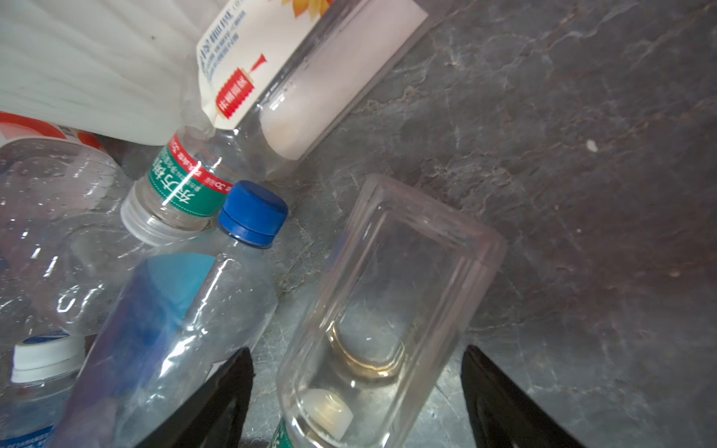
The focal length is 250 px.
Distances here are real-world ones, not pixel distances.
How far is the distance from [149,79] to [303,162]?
0.085m

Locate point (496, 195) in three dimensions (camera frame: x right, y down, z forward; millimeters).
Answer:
(76, -11, 135)

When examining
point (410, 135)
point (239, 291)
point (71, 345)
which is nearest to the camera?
point (239, 291)

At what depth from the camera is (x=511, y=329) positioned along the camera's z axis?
0.131 metres

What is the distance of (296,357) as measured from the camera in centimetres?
15.9

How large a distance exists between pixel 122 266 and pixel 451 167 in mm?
188

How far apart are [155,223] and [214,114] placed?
0.233 feet

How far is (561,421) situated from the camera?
0.406 feet

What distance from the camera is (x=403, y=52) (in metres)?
0.151

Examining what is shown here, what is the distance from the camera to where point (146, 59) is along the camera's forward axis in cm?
11.7

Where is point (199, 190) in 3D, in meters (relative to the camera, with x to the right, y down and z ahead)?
(-0.081, -0.013, 0.133)

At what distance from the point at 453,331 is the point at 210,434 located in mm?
116

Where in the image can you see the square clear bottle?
(387,290)

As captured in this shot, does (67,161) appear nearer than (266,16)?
No

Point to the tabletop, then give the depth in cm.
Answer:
(582, 194), 12.5 cm

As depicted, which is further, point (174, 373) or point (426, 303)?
point (426, 303)

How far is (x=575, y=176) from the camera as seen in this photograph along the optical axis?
0.415 feet

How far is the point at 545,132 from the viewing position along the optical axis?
0.131 metres

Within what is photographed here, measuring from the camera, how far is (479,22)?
5.53 inches
